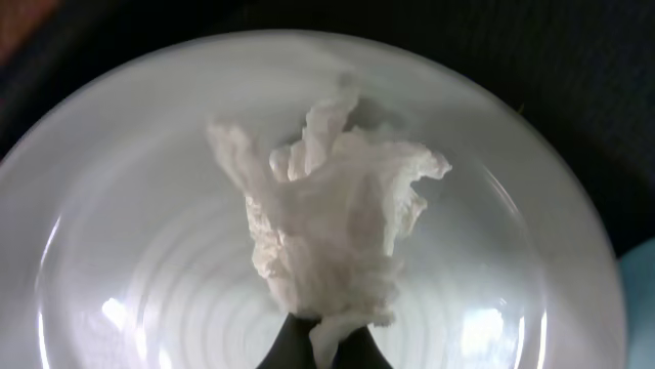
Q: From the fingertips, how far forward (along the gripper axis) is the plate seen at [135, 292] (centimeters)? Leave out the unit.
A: 1.3
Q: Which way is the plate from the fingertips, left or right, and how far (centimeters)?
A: left: 6.4
